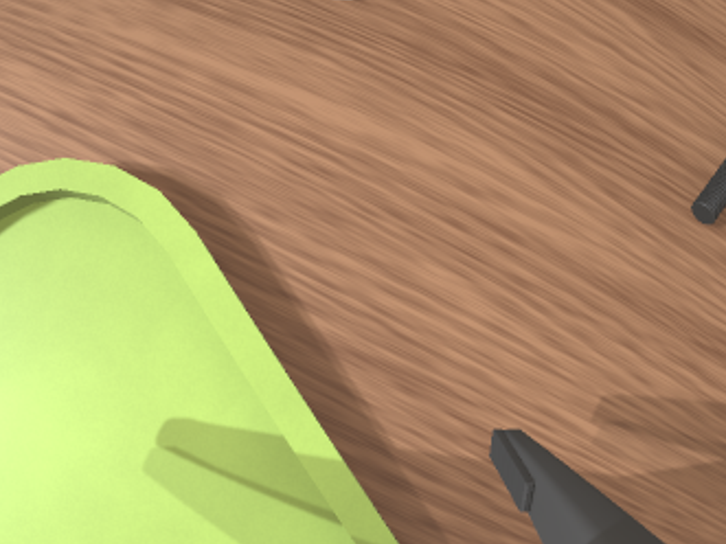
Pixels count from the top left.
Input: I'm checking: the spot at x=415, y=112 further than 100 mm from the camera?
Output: yes
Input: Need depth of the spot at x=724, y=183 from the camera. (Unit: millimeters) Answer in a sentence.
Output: From where the picture was taken, the spot at x=724, y=183 is about 150 mm away.
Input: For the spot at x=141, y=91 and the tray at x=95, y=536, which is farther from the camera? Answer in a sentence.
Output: Given the spot at x=141, y=91 and the tray at x=95, y=536, the farther one from the lens is the spot at x=141, y=91.
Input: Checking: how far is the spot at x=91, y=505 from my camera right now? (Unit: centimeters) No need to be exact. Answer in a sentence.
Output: The distance from the camera to the spot at x=91, y=505 is 13 cm.
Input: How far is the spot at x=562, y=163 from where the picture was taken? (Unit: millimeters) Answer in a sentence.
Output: In this image, the depth of the spot at x=562, y=163 is roughly 157 mm.
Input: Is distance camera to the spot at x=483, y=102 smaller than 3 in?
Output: no
